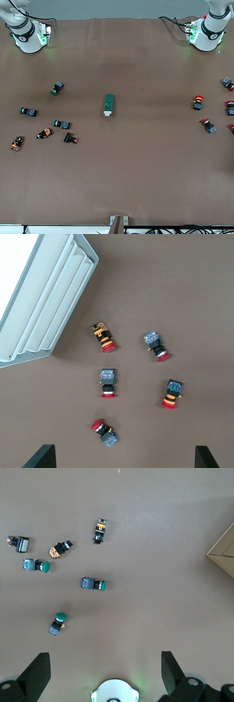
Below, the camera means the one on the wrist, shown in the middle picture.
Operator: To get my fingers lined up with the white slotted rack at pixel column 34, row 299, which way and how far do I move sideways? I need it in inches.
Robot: I'd say 6.9 inches to the left.
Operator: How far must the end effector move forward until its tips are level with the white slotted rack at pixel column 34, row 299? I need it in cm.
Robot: About 26.3 centimeters, forward only.
